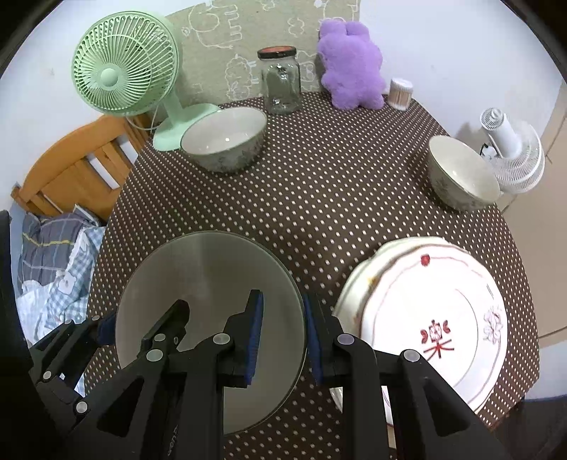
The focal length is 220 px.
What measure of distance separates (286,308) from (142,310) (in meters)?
0.097

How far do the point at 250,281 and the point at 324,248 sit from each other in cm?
12.7

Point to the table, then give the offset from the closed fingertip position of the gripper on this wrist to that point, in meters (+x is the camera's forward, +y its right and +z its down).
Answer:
(337,198), offset (0.135, 0.068, -0.091)

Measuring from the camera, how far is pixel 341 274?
0.217 metres

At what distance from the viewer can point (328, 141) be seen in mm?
324

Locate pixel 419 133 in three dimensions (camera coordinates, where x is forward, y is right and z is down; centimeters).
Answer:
(32.9, 27.3, -21.4)

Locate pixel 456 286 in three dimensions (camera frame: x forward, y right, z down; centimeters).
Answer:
(16.3, 17.3, 4.4)

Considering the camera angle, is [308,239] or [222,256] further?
[308,239]

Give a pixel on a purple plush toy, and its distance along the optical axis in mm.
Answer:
(351, 64), 295 mm

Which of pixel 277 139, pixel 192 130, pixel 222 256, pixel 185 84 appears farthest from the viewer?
pixel 185 84

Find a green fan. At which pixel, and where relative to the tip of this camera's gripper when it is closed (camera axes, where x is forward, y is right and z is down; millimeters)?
(131,85), offset (71, -223, -268)

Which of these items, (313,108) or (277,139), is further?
(313,108)

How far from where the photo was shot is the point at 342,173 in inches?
11.24

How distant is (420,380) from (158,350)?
95 millimetres

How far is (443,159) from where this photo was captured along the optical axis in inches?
9.27

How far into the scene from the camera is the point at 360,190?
0.268 metres

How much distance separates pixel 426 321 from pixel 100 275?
1.370 feet

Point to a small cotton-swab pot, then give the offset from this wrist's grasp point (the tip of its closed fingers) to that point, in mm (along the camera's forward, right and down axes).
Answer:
(400, 93), offset (208, 256, -358)

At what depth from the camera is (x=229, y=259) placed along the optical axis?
0.427 feet

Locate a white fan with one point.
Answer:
(510, 156)

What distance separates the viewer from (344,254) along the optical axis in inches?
8.97

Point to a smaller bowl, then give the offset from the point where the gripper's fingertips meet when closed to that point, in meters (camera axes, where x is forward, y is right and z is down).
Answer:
(461, 175), offset (0.104, 0.267, -0.136)

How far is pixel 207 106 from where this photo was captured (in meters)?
0.400
